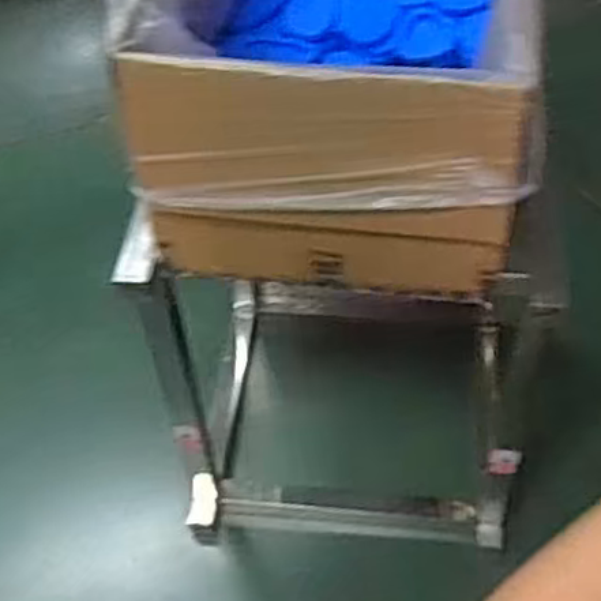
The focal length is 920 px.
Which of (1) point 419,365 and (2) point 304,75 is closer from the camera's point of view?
(2) point 304,75

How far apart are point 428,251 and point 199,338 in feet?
2.75

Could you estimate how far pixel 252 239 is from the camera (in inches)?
37.84

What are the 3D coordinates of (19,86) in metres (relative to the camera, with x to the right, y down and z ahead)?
(-0.676, -0.517, 2.208)

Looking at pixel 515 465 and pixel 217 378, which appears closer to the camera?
pixel 515 465

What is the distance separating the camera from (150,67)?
79.0cm

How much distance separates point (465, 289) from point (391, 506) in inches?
28.00

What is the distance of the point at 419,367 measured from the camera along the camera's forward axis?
1.65 meters

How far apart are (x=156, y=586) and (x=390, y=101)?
38.97 inches

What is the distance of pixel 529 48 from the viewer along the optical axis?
2.598 feet

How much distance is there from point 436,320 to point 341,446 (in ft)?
0.99

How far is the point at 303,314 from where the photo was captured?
176.9 centimetres

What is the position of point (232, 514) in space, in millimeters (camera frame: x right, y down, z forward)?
(-107, 339, 1533)

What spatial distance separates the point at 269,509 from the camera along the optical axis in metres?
1.54

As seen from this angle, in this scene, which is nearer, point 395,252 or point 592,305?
point 395,252

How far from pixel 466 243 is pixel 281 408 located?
0.93 metres

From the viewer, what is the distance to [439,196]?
0.83 meters

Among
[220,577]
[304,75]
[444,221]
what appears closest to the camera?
[304,75]

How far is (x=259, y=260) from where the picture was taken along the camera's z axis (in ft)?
3.21

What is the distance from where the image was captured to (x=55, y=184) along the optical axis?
202.1 cm

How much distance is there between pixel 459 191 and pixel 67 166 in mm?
1408

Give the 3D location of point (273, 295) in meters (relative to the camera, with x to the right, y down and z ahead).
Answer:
(-0.051, -0.013, 1.791)

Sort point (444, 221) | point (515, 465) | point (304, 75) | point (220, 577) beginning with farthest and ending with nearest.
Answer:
1. point (220, 577)
2. point (515, 465)
3. point (444, 221)
4. point (304, 75)
